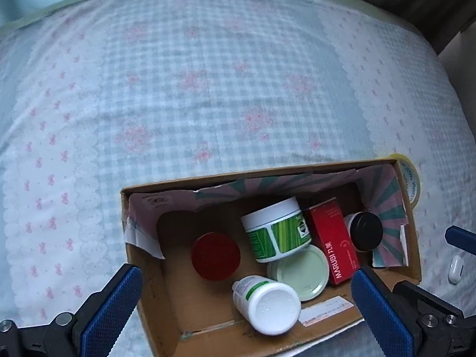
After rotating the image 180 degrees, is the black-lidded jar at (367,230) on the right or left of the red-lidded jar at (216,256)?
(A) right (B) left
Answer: B
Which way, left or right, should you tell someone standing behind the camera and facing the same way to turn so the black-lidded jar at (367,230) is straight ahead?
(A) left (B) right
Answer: B
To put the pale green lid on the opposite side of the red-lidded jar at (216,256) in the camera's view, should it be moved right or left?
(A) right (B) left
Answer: B
